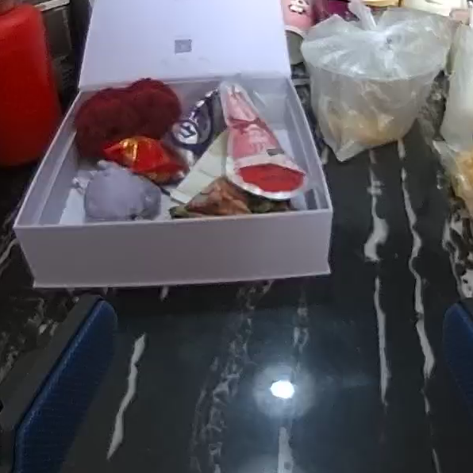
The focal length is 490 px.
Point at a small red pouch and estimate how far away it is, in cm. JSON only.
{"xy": [140, 154], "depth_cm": 40.7}
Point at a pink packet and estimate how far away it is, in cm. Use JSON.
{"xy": [255, 148], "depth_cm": 37.7}
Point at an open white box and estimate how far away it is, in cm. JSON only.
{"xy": [172, 259], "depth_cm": 32.4}
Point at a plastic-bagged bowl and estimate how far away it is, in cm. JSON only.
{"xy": [371, 85], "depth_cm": 43.6}
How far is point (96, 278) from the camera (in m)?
0.327
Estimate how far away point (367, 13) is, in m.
0.506
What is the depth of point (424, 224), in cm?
39.4
